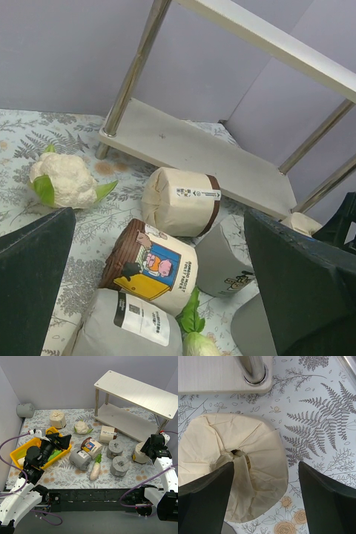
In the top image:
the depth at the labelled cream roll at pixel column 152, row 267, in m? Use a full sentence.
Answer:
Measured from the camera, the labelled cream roll at pixel column 152, row 267 is 0.371 meters away.
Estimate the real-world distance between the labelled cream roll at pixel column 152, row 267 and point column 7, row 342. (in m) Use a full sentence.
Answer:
The Euclidean distance from the labelled cream roll at pixel column 152, row 267 to point column 7, row 342 measures 0.294 meters.
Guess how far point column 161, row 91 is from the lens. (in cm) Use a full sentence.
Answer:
Point column 161, row 91 has a depth from the camera of 80.2 centimeters.
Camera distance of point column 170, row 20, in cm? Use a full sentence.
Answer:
The z-distance from the camera to point column 170, row 20 is 66.4 centimeters.
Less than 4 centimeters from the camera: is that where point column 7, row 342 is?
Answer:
No
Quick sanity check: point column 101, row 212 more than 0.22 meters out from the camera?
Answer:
Yes
